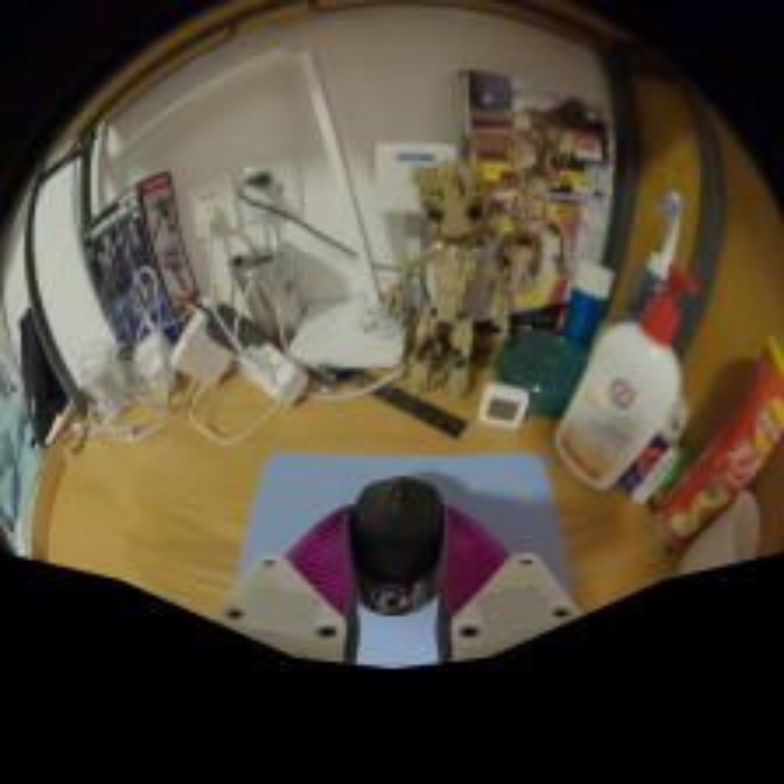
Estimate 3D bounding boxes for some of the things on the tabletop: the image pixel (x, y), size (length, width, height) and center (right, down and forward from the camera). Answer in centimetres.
1. small white digital thermometer: [498, 404], [4.6, 1.4, 4.1], [10.8, 1.5, 28.2] cm

